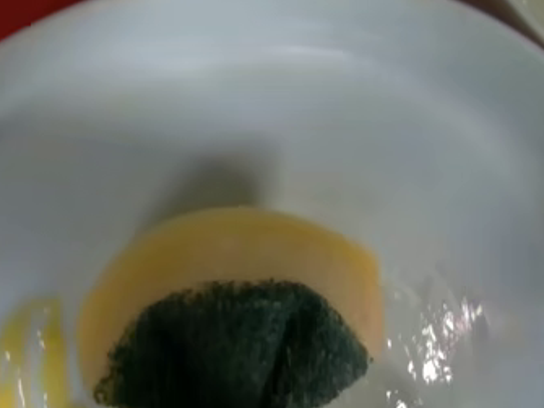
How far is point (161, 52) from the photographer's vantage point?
10.6 cm

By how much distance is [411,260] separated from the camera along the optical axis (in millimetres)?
129

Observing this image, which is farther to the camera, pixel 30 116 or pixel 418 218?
pixel 418 218

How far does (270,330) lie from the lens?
8.1cm

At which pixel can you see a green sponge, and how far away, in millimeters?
[231,360], 78 millimeters

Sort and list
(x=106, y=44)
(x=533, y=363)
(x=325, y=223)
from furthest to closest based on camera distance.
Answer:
(x=533, y=363)
(x=325, y=223)
(x=106, y=44)

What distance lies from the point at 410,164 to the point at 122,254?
2.68 inches

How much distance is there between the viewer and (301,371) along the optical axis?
3.13 inches

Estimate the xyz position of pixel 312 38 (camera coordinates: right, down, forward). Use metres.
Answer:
(0.008, -0.035, 0.113)

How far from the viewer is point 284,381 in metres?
0.079

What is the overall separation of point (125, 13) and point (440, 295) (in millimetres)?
97

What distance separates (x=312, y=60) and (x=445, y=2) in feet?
0.102

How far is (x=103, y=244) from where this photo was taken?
0.347 feet

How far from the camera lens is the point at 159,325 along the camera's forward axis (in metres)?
0.084

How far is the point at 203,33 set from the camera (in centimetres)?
10.6

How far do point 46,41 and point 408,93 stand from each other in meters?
0.078

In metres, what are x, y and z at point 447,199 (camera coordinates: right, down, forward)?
(0.042, -0.001, 0.129)
